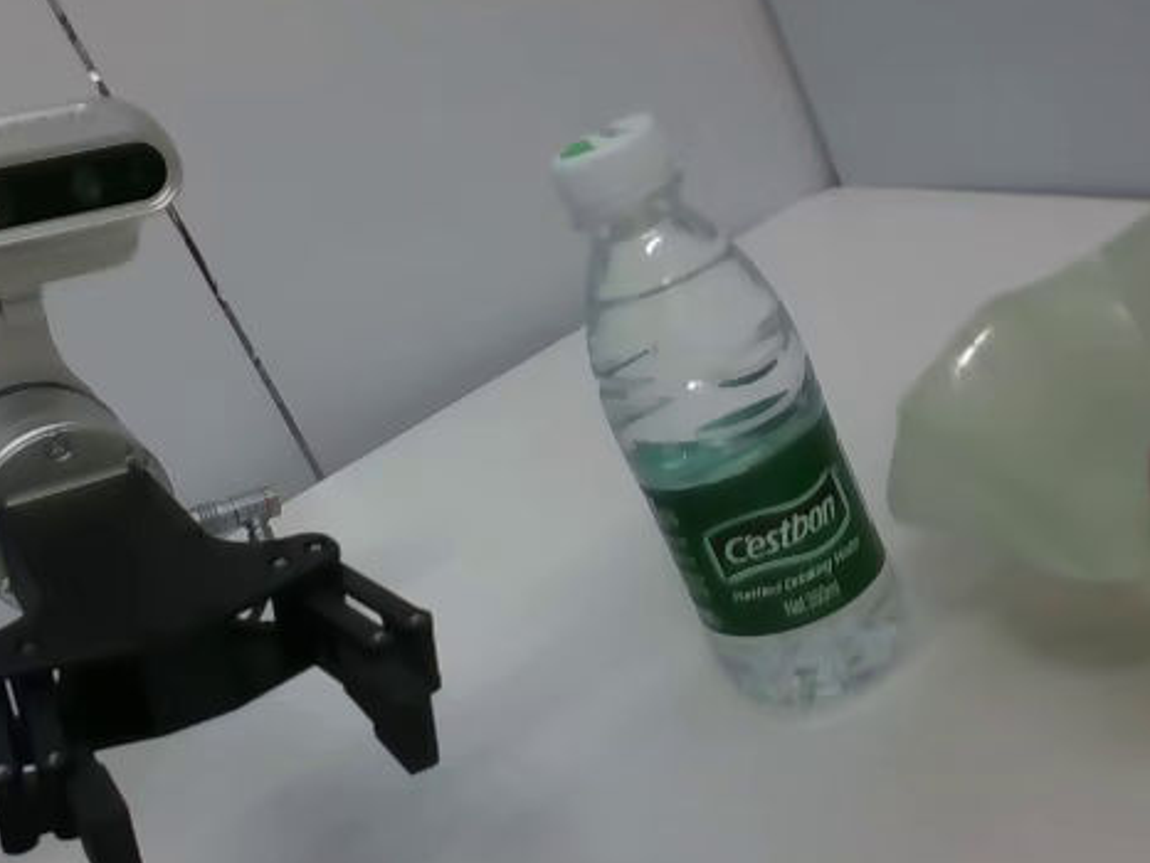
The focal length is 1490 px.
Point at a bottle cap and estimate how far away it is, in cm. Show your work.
Pixel: (623, 163)
Edge pixels: (562, 194), (668, 141)
Apparent size = sqrt((668 - 562)^2 + (194 - 141)^2) = 119 px
Actual size ≈ 3.1 cm
Distance = focal length * actual size / apparent size = 1490 * 3.1 / 119 = 38.8 cm
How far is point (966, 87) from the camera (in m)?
0.747
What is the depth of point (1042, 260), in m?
0.669
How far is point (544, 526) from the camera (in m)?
0.659
